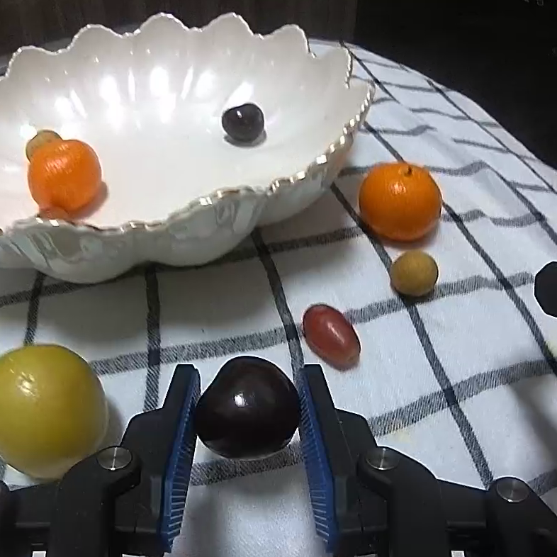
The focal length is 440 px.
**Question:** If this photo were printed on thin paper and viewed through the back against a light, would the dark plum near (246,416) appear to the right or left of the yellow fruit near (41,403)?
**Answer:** left

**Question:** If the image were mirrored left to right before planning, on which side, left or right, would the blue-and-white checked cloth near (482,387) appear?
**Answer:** left

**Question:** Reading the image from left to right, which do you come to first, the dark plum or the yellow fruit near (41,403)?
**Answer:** the yellow fruit

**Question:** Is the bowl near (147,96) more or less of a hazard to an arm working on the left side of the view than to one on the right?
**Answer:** more

